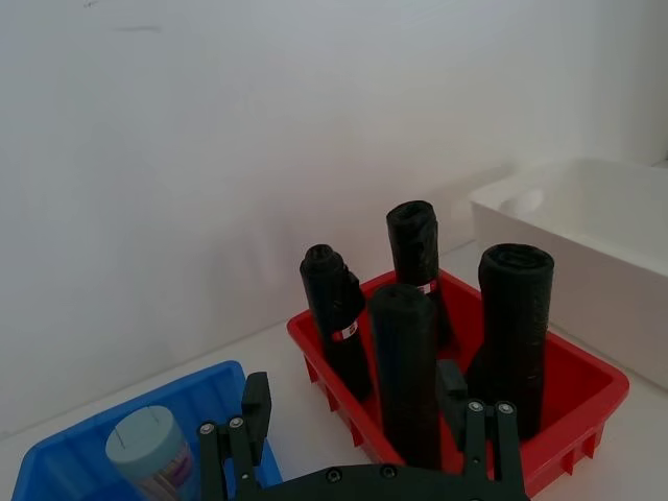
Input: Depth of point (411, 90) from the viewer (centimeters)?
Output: 49.6 centimeters
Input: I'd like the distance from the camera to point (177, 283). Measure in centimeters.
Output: 45.5 centimeters
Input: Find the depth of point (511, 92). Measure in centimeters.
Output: 56.2 centimeters
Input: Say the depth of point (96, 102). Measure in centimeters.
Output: 36.5 centimeters
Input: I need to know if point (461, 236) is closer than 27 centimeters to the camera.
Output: no
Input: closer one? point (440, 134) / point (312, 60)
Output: point (312, 60)
